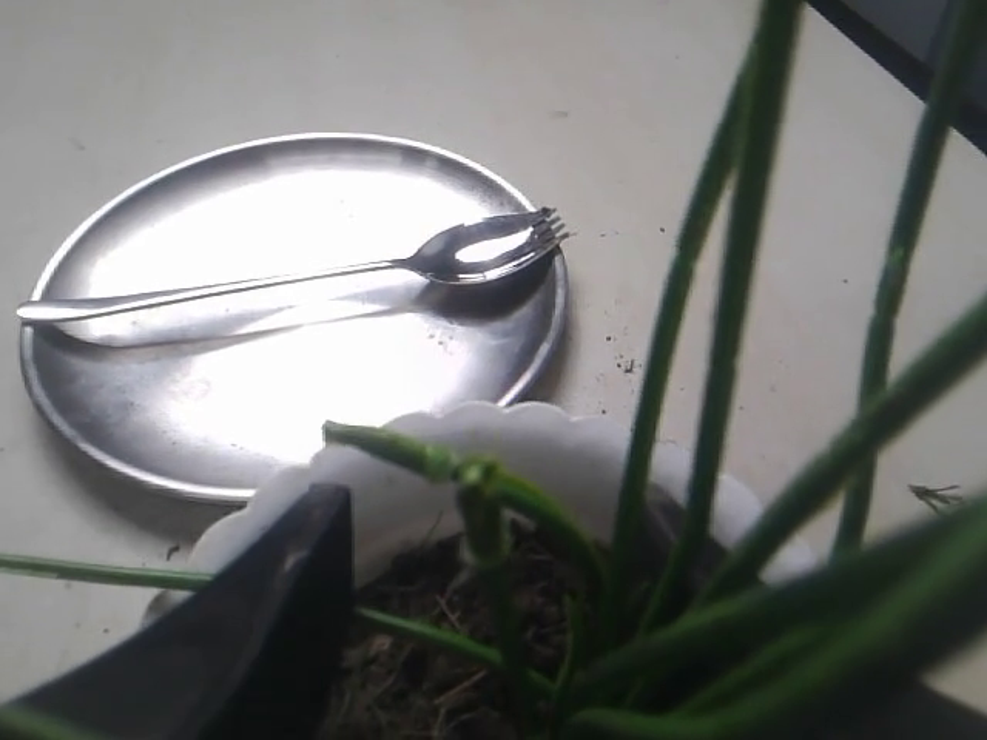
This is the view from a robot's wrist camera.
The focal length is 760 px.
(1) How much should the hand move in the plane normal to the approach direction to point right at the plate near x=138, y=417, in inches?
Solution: Left: 4.9 inches / down: 1.9 inches.
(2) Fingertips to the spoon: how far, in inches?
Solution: 9.0 inches.
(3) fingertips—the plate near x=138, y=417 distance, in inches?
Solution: 7.8 inches.
